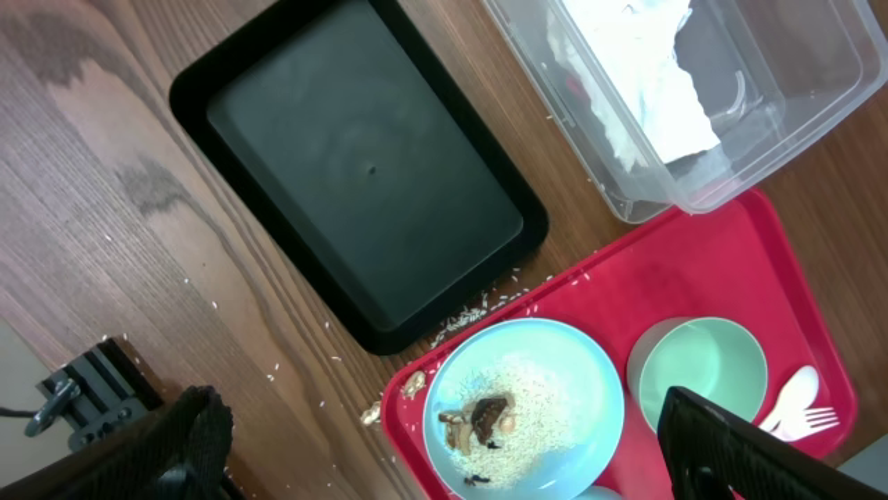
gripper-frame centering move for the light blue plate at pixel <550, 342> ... Right: 97 millimetres, down: 187 millimetres.
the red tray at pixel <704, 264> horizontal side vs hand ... Right.
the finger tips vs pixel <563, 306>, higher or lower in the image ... Lower.
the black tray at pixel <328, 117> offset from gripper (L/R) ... Left: 101 millimetres.
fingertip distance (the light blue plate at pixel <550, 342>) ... 340 millimetres.
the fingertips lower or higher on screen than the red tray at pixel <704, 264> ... Lower.
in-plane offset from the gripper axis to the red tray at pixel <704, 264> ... Right: 250 millimetres, down: 130 millimetres.
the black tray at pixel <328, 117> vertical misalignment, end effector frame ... Up: 5 millimetres.
